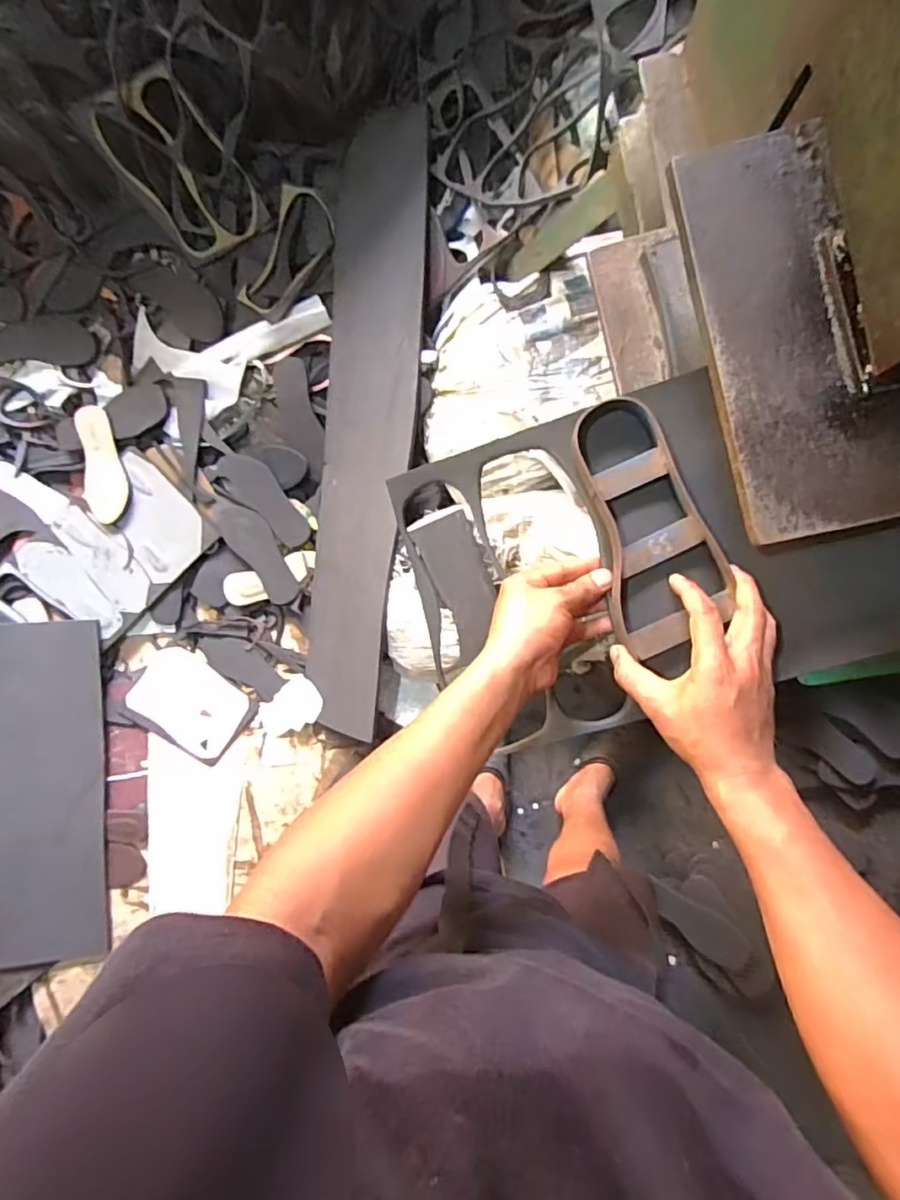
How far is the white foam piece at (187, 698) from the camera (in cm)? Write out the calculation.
Edge pixels: (142, 671), (236, 736)
Actual size ≈ 25.6 cm
Size in pixels = √((236 - 142)² + (736 - 671)²) = 114 px
Focal length ≈ 590 px
Distance = focal length × actual size / size in pixels = 590 × 25.6 / 114 = 132.5 cm
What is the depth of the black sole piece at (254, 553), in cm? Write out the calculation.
Edge pixels: (218, 498), (296, 598)
Actual size ≈ 27.5 cm
Size in pixels = √((296 - 218)² + (598 - 498)²) = 127 px
Distance = focal length × actual size / size in pixels = 590 × 27.5 / 127 = 127.8 cm
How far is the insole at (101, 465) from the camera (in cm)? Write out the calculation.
Edge pixels: (95, 405), (110, 527)
Actual size ≈ 26.0 cm
Size in pixels = √((110 - 95)² + (527 - 405)²) = 123 px
Distance = focal length × actual size / size in pixels = 590 × 26.0 / 123 = 124.7 cm
